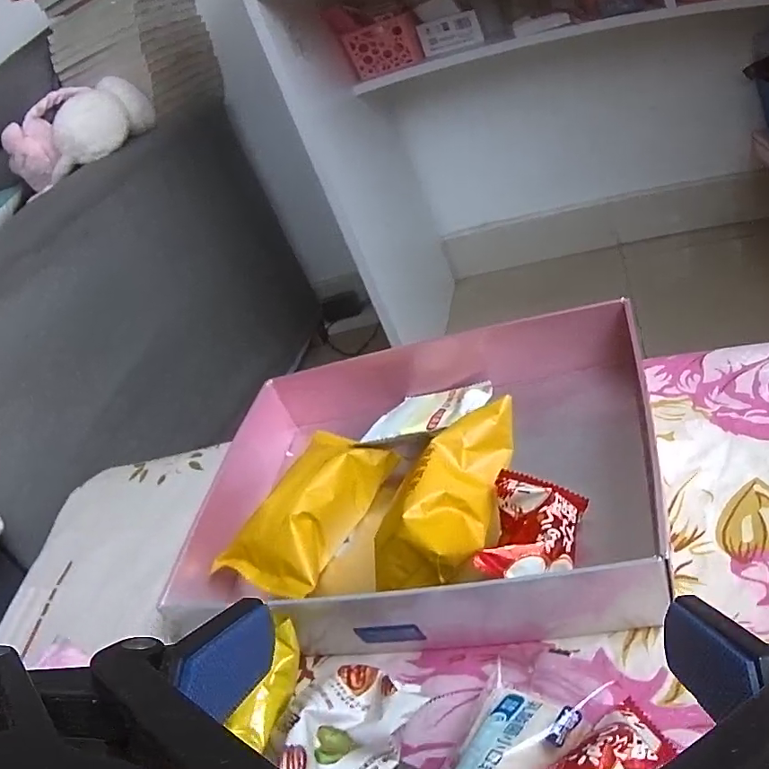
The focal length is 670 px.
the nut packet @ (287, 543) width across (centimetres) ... 4.6
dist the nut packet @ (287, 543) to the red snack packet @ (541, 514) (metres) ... 0.128
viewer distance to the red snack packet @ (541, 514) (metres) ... 0.292
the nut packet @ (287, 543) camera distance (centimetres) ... 32.5
